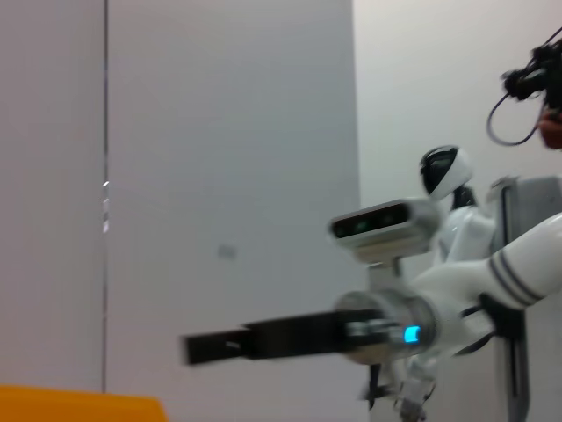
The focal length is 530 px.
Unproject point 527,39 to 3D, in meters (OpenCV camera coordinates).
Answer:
(1.155, -0.797, 2.474)

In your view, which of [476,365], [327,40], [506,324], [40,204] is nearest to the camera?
[40,204]

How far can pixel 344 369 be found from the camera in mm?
775

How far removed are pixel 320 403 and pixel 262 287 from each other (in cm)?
18.4

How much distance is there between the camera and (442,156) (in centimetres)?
202.4

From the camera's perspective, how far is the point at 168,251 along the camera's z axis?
83.5 cm

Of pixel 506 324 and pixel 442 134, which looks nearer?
pixel 506 324

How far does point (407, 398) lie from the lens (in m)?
1.89

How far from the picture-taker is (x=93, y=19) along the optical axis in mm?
850

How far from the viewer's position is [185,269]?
828mm

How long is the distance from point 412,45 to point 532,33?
1.763 ft

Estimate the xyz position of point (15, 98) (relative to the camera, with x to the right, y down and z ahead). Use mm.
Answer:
(-326, -145, 678)

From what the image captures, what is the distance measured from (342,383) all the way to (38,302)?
1.412 ft

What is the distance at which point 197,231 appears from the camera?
829mm

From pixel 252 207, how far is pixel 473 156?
1921 millimetres

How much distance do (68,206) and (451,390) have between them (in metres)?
2.17

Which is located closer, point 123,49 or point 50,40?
point 50,40

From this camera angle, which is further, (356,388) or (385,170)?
(385,170)

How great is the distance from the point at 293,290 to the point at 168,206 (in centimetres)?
23.7

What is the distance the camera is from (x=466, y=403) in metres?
2.43

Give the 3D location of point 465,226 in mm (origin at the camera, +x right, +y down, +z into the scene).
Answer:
(644, 45, 1816)

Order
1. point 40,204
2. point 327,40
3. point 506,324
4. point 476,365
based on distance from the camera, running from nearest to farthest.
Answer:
1. point 40,204
2. point 327,40
3. point 506,324
4. point 476,365

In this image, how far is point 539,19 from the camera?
2475 mm
